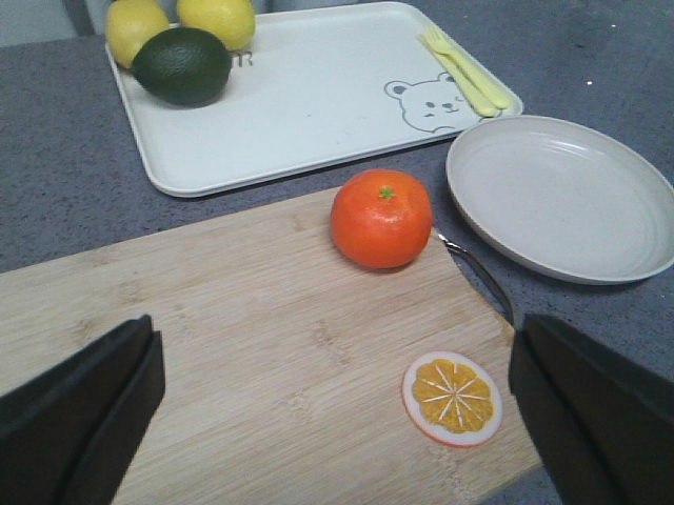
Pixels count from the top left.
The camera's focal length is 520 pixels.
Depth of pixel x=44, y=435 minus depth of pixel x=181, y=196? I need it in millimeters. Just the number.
-324

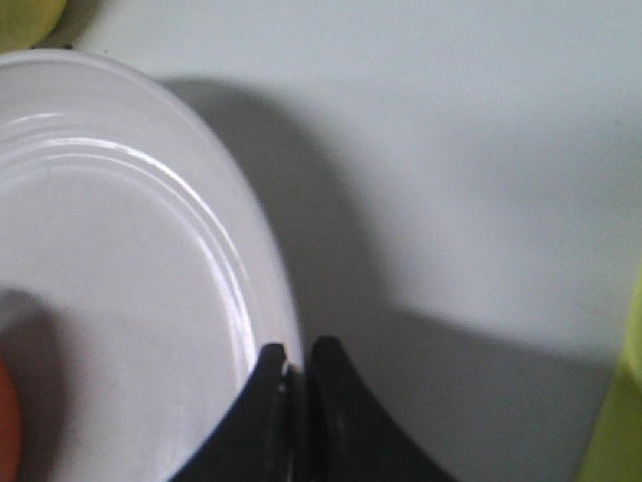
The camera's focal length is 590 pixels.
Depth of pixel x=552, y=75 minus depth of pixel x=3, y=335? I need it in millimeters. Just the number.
-30

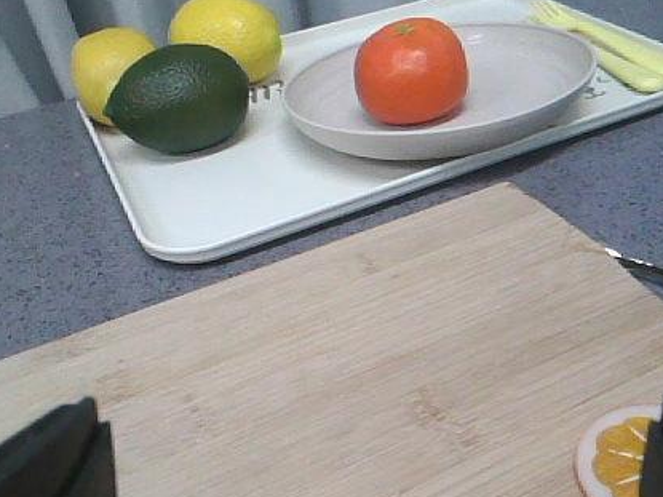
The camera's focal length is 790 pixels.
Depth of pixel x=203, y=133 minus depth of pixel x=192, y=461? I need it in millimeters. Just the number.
200

